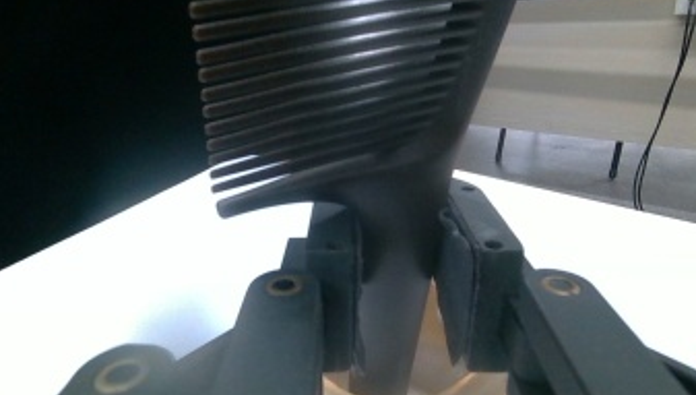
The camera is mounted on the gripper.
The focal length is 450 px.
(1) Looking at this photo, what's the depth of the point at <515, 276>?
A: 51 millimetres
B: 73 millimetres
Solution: B: 73 millimetres
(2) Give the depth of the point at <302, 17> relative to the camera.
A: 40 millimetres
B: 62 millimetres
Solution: B: 62 millimetres
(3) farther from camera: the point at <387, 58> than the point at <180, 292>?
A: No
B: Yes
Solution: A: No
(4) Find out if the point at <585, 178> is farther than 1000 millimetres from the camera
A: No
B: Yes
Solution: B: Yes
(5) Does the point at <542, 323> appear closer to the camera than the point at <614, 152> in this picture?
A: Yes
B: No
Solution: A: Yes
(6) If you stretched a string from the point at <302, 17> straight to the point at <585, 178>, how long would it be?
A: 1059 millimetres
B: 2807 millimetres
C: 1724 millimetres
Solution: C: 1724 millimetres
